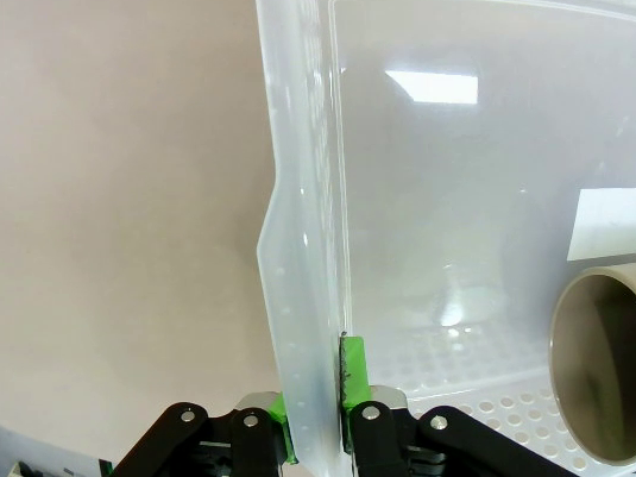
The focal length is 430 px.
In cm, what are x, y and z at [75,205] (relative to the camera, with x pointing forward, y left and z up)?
(20.1, 12.7, 1.7)

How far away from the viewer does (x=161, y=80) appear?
16.9cm

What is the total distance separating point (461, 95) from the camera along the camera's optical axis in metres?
0.163

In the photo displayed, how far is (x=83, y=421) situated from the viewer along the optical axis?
0.975 ft

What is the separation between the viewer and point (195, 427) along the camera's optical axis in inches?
3.91

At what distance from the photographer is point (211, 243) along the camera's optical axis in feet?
0.676

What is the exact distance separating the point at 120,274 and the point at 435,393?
19.5 cm

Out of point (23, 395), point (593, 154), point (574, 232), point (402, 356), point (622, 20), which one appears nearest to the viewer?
point (622, 20)

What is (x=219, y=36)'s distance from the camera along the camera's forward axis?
15.9 centimetres

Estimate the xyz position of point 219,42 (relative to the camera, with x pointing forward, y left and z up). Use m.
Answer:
(0.161, 0.040, 0.080)

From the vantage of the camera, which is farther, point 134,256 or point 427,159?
point 134,256

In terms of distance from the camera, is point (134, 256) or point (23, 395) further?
point (23, 395)

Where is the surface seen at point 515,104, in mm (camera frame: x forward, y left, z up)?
(163, -84, 57)

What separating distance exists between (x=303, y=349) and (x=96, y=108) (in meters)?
0.152

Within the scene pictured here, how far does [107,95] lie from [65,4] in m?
0.051

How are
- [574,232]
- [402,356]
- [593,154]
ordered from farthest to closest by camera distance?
[402,356] > [574,232] > [593,154]

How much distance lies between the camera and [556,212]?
0.189 metres

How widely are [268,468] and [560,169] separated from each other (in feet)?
0.572

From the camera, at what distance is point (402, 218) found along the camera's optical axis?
19.4 cm

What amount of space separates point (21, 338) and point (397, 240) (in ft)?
0.886

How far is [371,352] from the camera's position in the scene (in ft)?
0.752

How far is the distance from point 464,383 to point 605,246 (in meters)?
0.116

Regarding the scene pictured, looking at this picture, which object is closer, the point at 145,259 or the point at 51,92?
the point at 51,92
